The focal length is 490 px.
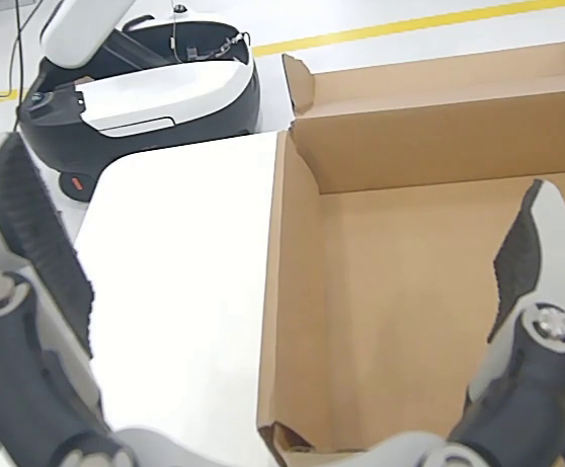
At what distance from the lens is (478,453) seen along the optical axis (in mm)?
68

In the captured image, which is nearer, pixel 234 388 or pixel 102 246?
pixel 234 388

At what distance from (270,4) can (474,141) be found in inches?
89.02

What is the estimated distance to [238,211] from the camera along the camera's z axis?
0.404 metres

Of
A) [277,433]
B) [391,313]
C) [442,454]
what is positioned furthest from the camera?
[391,313]

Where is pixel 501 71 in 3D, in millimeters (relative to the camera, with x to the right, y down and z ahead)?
(251, -183, 531)

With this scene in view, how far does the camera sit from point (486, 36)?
1.840 m

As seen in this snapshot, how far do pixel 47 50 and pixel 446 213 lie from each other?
4.299 feet

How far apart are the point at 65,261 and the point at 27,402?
4.2cm

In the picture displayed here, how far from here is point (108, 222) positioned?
0.416 metres

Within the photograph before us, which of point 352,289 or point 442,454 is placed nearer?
point 442,454

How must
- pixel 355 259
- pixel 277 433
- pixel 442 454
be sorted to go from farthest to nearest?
pixel 355 259 > pixel 277 433 > pixel 442 454

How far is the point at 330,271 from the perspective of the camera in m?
0.341

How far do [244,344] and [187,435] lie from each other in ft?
0.206

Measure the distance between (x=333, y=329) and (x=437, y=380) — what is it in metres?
0.066

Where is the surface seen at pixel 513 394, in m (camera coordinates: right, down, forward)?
(0.033, 0.023, 0.073)

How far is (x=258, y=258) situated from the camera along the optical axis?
1.224 feet

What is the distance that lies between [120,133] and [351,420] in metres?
1.188

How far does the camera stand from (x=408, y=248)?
343 mm

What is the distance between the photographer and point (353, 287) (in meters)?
0.330

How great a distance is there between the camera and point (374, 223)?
1.190 feet

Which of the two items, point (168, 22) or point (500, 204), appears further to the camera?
point (168, 22)

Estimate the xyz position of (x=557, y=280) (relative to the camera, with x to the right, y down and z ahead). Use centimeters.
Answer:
(5.2, 0.9, 9.4)
